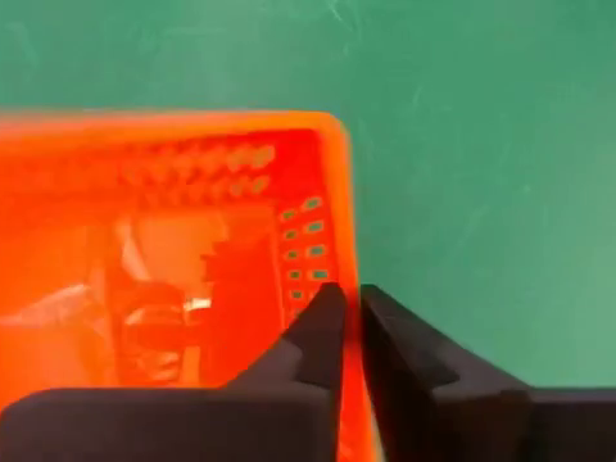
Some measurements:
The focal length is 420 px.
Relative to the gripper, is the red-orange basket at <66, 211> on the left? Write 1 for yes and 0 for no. 1
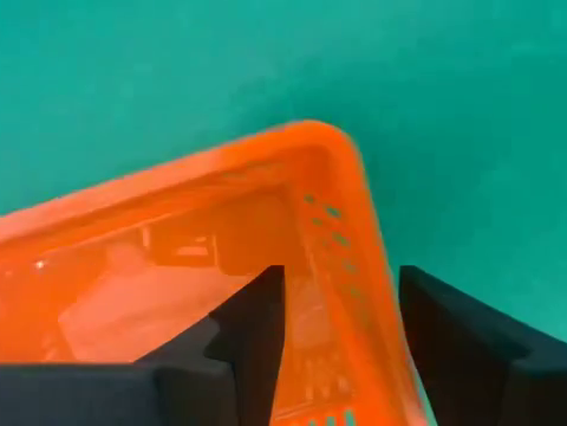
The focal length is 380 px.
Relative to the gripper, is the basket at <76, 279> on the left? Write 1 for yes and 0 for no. 1
